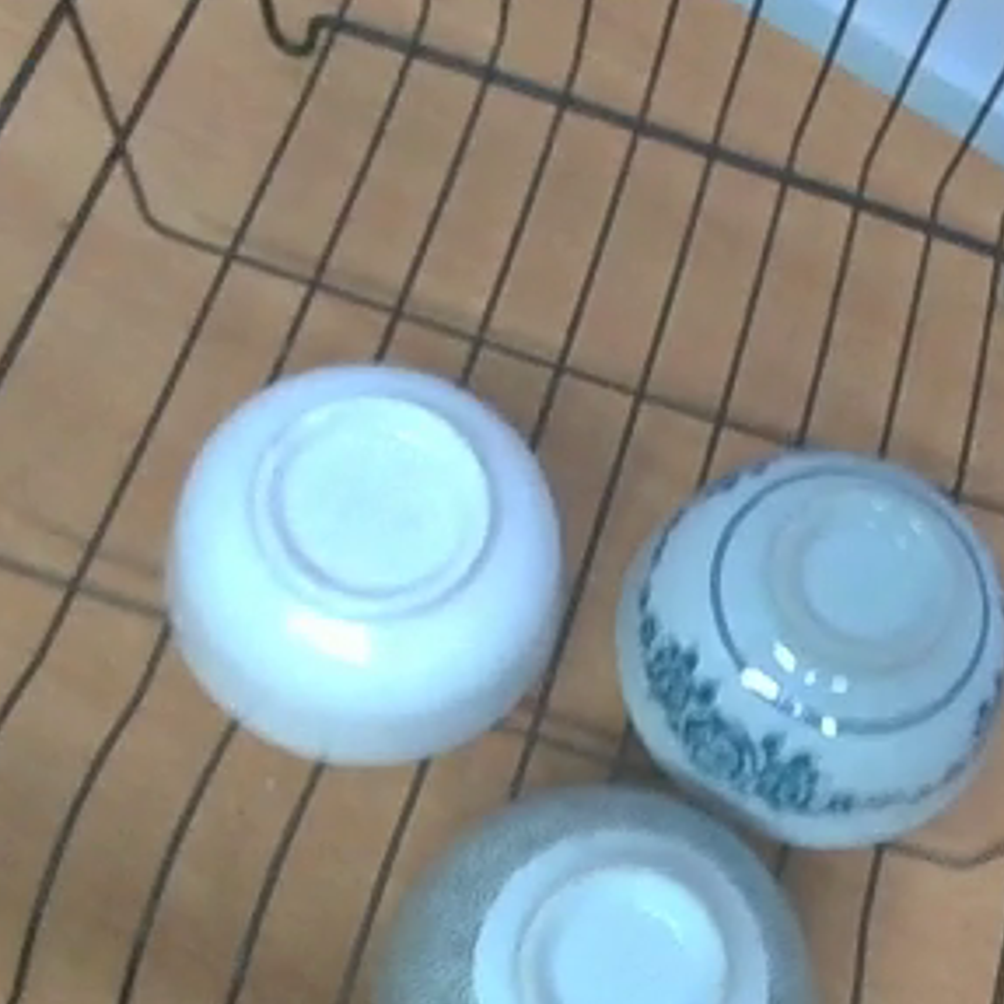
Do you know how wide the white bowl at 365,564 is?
10.1 centimeters
